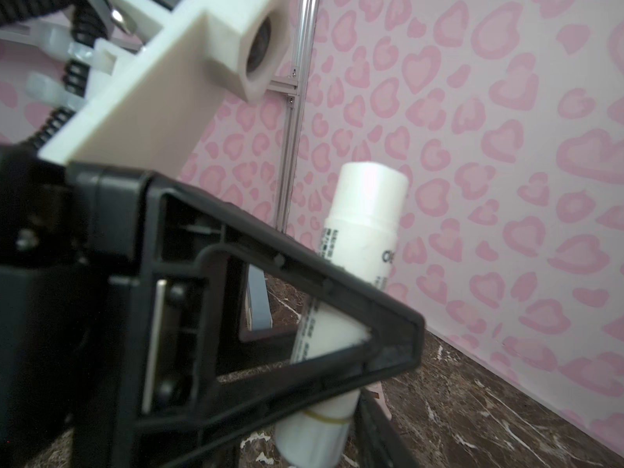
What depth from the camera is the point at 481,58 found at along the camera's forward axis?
0.466m

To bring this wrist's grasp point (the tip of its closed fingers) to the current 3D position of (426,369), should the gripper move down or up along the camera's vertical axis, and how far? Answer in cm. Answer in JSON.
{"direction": "down", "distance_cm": 17.6}

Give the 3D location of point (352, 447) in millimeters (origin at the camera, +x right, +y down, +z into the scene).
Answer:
(52, 261, 345)

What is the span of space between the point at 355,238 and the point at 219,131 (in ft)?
2.022

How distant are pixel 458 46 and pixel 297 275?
0.586m

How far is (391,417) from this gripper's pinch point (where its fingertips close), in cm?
37.8

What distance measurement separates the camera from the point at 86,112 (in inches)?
2.60

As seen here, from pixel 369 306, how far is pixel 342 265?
0.013m

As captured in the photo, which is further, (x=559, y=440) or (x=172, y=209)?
(x=559, y=440)

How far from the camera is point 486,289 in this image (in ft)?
1.709

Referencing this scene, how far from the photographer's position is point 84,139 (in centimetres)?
6.5

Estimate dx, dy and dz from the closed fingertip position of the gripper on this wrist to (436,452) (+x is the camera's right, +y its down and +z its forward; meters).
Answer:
(0.174, 0.225, 0.268)

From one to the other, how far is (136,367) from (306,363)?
42 millimetres

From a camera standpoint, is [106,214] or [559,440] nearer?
[106,214]

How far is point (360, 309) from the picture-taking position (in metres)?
0.075

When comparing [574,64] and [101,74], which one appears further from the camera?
[574,64]

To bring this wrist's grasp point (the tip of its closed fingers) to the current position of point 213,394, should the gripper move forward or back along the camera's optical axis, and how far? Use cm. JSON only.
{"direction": "back", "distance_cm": 2.6}

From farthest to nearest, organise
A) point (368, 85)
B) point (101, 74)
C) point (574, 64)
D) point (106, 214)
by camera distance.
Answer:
1. point (368, 85)
2. point (574, 64)
3. point (101, 74)
4. point (106, 214)

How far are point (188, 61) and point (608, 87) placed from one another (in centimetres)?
55.8

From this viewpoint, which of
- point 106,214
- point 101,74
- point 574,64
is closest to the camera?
point 106,214

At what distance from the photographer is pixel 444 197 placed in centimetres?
54.0

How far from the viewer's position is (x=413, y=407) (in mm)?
411

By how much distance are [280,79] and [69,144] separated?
66.0cm

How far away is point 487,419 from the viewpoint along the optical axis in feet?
1.372

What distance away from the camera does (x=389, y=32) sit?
21.69 inches

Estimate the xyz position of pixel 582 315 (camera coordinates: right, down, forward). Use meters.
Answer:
(0.430, 0.121, 0.441)

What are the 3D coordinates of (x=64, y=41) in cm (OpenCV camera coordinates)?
(-7.7, -5.6, 7.8)
